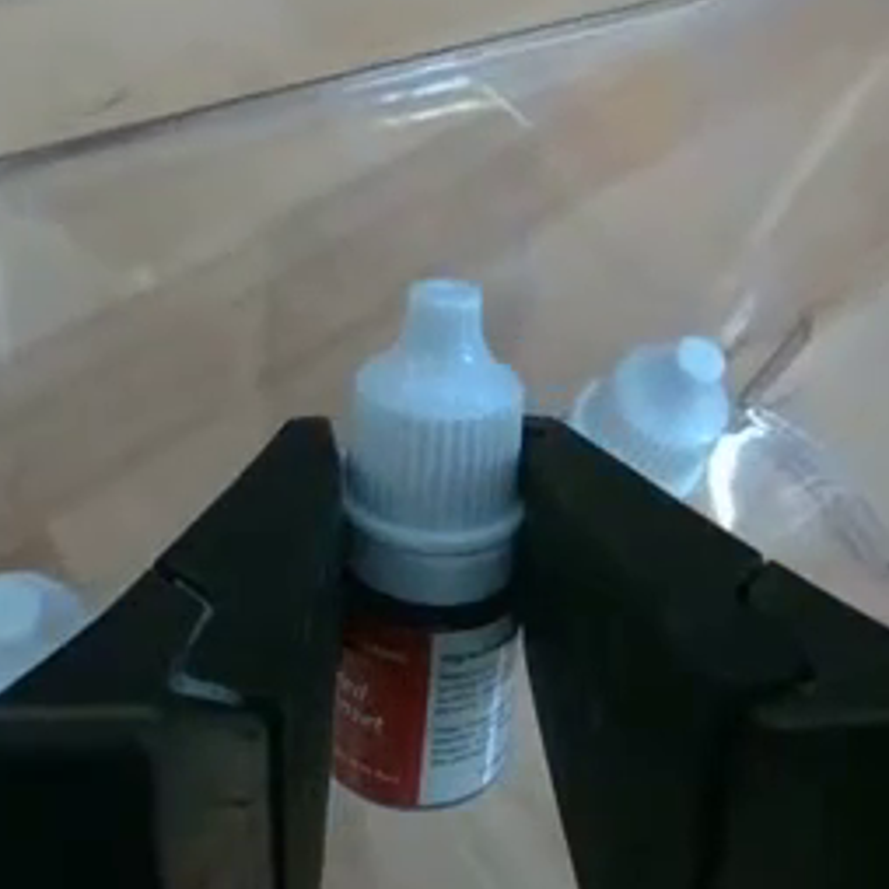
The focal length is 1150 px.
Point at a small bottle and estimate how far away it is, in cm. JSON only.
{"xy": [432, 439], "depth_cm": 9.1}
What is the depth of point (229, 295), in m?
0.186
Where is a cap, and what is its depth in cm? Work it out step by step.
Pixel: (649, 414)
Edges: (616, 367), (718, 435)
Apparent size = sqrt((718 - 616)**2 + (435 - 367)**2) = 123 px
Physical size ~ 1.4 cm
Depth = focal length * physical size / apparent size = 1150 * 1.4 / 123 = 13.1 cm
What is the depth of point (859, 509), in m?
0.184
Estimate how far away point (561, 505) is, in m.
0.092
